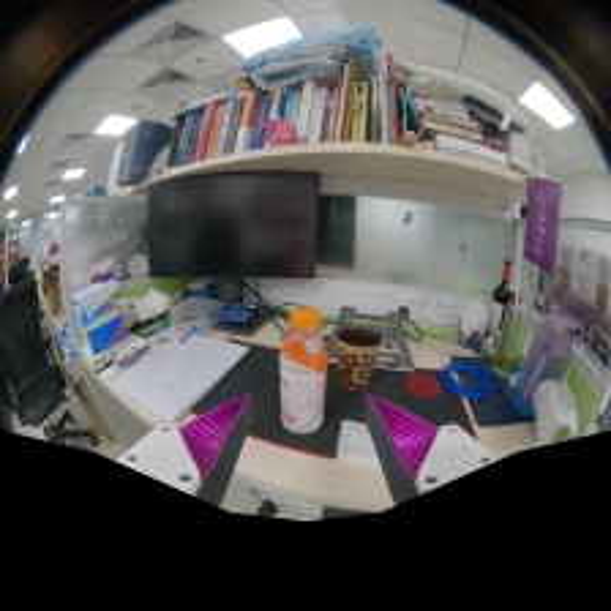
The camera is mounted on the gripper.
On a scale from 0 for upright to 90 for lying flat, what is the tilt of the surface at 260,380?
about 88 deg
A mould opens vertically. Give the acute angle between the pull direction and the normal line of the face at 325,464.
about 0 deg
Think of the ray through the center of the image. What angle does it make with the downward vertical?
about 70 deg
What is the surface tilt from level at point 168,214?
about 89 deg
